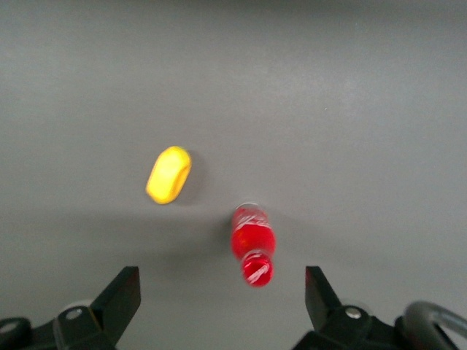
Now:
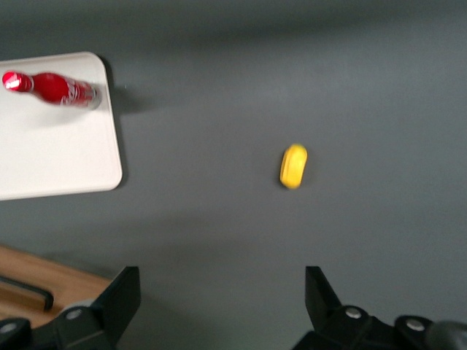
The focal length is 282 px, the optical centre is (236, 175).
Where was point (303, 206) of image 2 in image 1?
[180, 234]
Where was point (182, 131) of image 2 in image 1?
[29, 98]
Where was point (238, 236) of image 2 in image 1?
[84, 257]
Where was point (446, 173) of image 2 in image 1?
[376, 227]
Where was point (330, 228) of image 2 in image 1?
[211, 270]
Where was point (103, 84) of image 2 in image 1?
out of view
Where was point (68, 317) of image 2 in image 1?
on the gripper
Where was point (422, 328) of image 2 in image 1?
on the gripper
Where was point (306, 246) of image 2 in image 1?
[175, 288]
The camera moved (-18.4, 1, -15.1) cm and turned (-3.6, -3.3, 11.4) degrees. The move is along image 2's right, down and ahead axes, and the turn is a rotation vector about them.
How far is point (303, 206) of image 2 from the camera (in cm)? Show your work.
In image 1: (180, 234)
Lens distortion: small
With the camera's turn undone = (180, 234) rotated by (3.6, 3.3, -11.4) degrees = (208, 223)
Shift in x = 208 − 303 = -95 px
Pixels from centre = 208 − 236 = -28 px
Depth = (focal length × move right − pixels from centre × move ahead) ÷ shift = (282 × (-18.4) − (-28) × (-15.1)) ÷ (-95) = (-5188.8 − 422.8) ÷ (-95) = -5611.6 ÷ (-95) = 59.1 cm
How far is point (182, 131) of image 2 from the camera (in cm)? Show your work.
In image 1: (29, 98)
Lens distortion: small
With the camera's turn undone = (29, 98) rotated by (3.6, 3.3, -11.4) degrees = (38, 122)
Shift in x = 38 − 182 = -144 px
Pixels from centre = 38 − 236 = -198 px
Depth = (focal length × move right − pixels from centre × move ahead) ÷ shift = (282 × (-18.4) − (-198) × (-15.1)) ÷ (-144) = (-5188.8 − 2989.8) ÷ (-144) = -8178.6 ÷ (-144) = 56.8 cm
